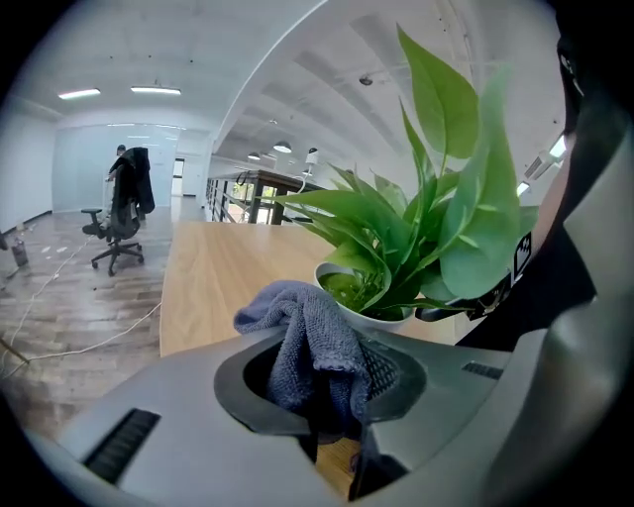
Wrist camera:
[request] Measure how far the point at x=259, y=204 and the point at x=254, y=220 are from each other. (Unit: inches) Digits only.
[reply] 3.7
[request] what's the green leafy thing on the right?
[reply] a potted plant
[request] Given 40 in, is the point at x=251, y=181 nearer the camera than that?
[reply] Yes.
[request] What is the direct line distance between the grey-blue cloth at x=302, y=332 and the point at x=251, y=181? (Unit: inches) Digits only.
[reply] 35.7
[request] Camera distance of the grey-blue cloth at x=302, y=332? (Unit: inches) Digits only.
[reply] 3.0
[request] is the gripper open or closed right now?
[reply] closed on something
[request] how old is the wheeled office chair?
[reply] can't tell from the photo
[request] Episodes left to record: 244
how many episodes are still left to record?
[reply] 244 episodes
